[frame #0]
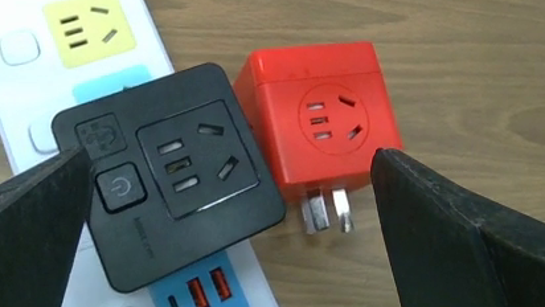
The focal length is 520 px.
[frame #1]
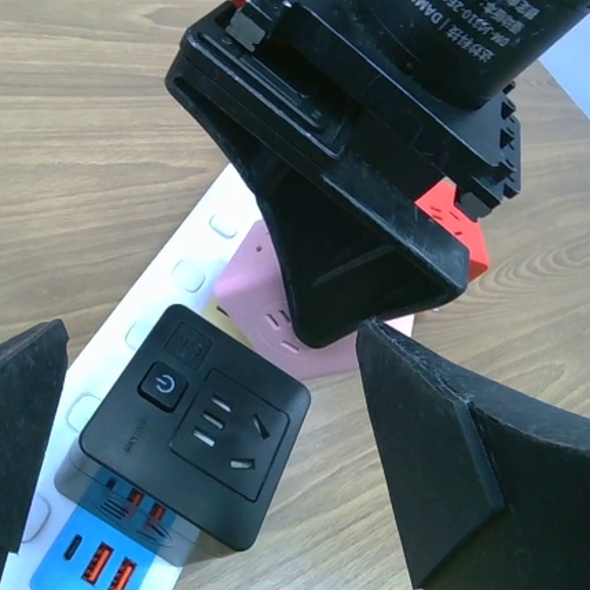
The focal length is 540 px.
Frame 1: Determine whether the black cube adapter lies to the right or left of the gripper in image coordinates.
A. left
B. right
A
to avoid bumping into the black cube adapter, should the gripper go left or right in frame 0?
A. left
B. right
B
